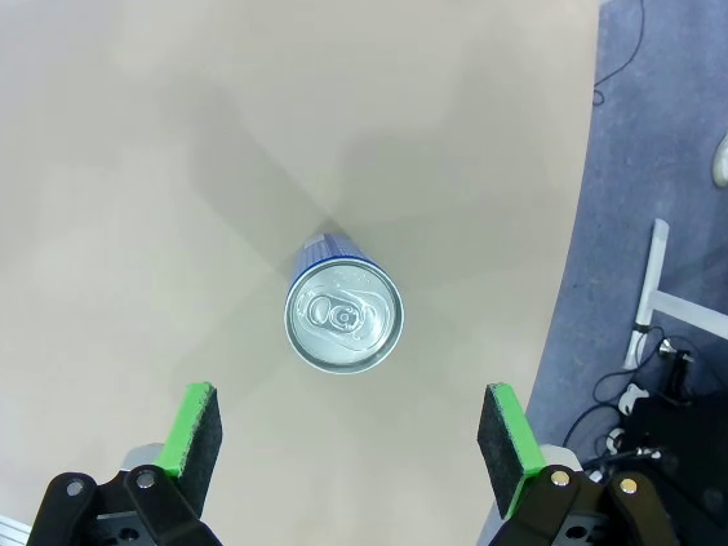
The estimated depth of pixel [612, 386] from the camera is 1.42 m.
The blue-and-white can at [345, 318] appears at a camera distance of 0.20 m.
Measured from the camera, pixel [152, 440] is 0.34 m away.
Along the camera's viewing axis, pixel [589, 329] is 1.37 m out.
The depth of pixel [584, 341] is 1.38 m.
As for pixel [134, 492] and pixel [442, 133], the farther away is pixel [442, 133].
